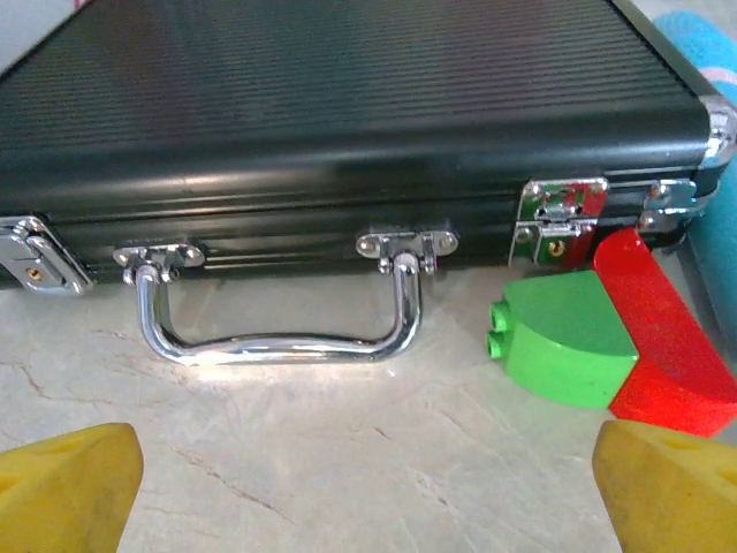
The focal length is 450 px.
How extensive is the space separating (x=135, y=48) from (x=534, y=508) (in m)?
0.258

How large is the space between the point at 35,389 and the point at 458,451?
162 mm

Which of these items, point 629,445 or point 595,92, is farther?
point 595,92

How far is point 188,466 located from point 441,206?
11.9 cm

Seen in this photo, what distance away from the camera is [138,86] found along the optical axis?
190 millimetres

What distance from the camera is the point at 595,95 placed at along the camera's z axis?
14.4 centimetres

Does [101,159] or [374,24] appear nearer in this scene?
[101,159]

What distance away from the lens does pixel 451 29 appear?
0.191m

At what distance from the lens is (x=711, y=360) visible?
0.384 feet

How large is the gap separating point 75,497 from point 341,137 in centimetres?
11.6

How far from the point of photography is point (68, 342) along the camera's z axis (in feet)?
0.617

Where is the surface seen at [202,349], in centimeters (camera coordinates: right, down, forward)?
(-5.9, 2.7, 16.7)

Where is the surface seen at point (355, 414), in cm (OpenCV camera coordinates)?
(-0.2, 4.6, 15.2)

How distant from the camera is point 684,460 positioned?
0.235ft

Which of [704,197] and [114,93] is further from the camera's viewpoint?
[114,93]

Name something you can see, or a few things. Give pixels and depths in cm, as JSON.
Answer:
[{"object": "light-blue cylinder", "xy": [708, 39], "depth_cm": 20.5}, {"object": "red block", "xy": [667, 347], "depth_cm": 12.1}, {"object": "green block", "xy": [565, 339], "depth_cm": 12.7}, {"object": "black case", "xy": [346, 115], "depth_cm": 15.4}]

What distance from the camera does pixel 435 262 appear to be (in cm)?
15.6

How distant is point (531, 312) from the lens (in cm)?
13.4
